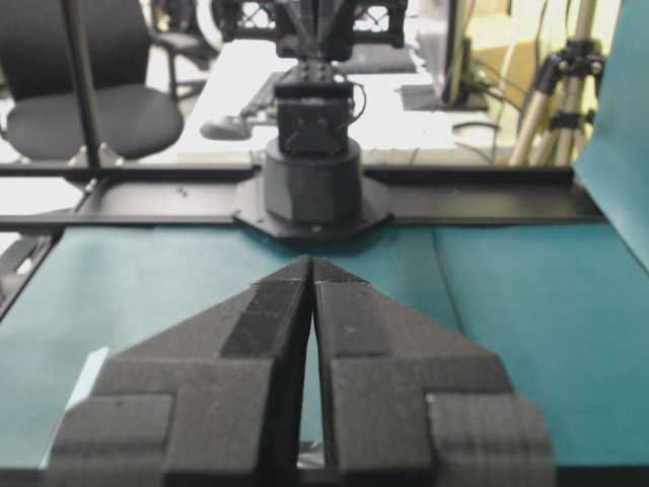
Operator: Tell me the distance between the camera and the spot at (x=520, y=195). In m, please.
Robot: 0.767
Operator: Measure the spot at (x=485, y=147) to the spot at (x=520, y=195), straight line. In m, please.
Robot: 0.354
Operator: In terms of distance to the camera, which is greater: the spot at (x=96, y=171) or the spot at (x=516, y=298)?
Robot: spot at (x=96, y=171)
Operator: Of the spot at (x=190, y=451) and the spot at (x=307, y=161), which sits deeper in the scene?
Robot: spot at (x=307, y=161)
